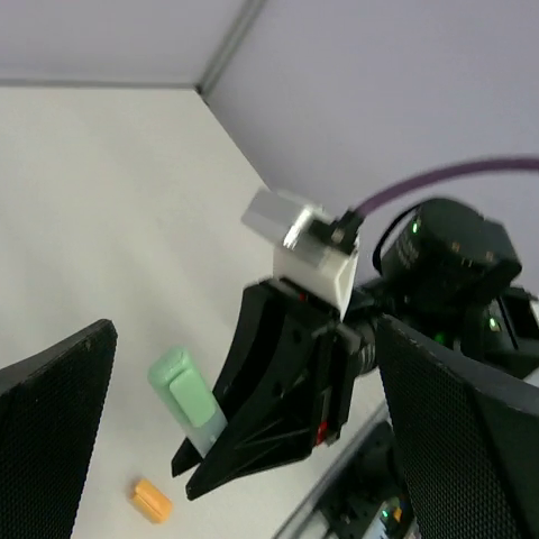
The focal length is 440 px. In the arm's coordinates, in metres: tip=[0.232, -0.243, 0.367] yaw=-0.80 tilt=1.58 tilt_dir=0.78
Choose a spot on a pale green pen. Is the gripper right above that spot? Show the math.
Pale green pen: at (175, 376)
Going straight down, the gripper lands at: (30, 518)
Offset right in the image ≈ 0.008 m
Offset up in the image ≈ 0.017 m
Image right, in the arm's axes = (cos(yaw), sin(yaw)) = (cos(-0.80), sin(-0.80)) = (0.697, -0.717)
Image up, in the arm's axes = (-sin(yaw), cos(yaw)) = (0.717, 0.697)
Move = offset right * image right + offset up * image up = 0.008 * (0.697, -0.717) + 0.017 * (0.717, 0.697) = (0.018, 0.006) m
Goal = tip + move = (0.232, -0.243) + (0.018, 0.006) = (0.250, -0.237) m
Length of the move = sqrt(0.018^2 + 0.006^2) = 0.019 m
Lined up (within 0.02 m)? 0.019 < 0.02, so yes
